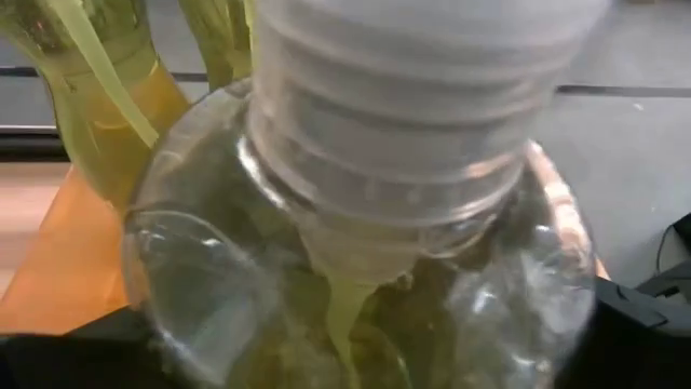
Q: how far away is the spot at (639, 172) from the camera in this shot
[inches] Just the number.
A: 60.7
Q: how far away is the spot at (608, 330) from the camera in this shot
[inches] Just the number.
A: 2.6
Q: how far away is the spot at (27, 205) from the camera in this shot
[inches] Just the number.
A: 9.8
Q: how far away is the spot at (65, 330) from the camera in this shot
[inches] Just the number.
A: 7.4
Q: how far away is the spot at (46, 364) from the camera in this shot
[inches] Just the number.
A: 1.5
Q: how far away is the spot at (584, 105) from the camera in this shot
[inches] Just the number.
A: 71.9
